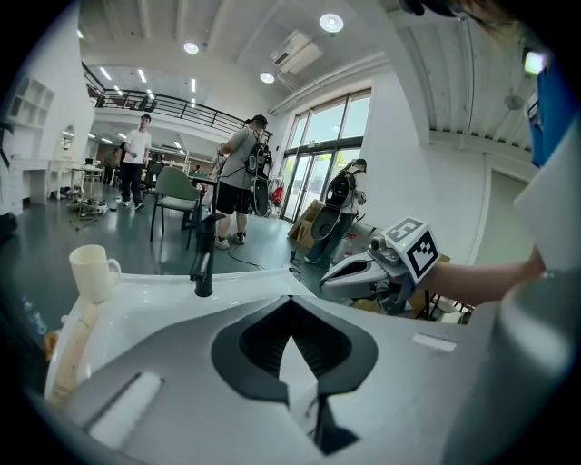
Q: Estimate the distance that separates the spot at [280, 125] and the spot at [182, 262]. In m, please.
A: around 6.408 m
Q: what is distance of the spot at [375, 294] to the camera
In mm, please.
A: around 190 mm
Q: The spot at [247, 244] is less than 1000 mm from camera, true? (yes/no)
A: no
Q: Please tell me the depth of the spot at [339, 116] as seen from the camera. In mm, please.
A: around 3298 mm
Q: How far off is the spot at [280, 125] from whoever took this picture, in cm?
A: around 522.5 cm
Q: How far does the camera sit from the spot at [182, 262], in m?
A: around 1.047 m
